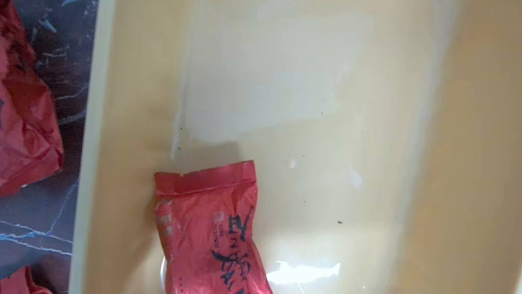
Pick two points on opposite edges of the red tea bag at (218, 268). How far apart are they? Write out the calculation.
Physical size ~ 4.6 cm
Edges: (165, 275), (261, 264)
Size in the image = sqrt((261 - 165)**2 + (275 - 264)**2) = 97 px
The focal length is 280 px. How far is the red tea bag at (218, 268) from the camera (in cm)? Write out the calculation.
Distance from the camera = focal length * physical size / size in the image = 280 * 4.6 / 97 = 13.3 cm
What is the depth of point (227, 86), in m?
0.155
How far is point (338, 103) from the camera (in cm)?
15.4
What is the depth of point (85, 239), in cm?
10.3
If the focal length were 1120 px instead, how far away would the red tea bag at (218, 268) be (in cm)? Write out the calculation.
Distance from the camera = focal length * physical size / size in the image = 1120 * 4.6 / 97 = 53.1 cm
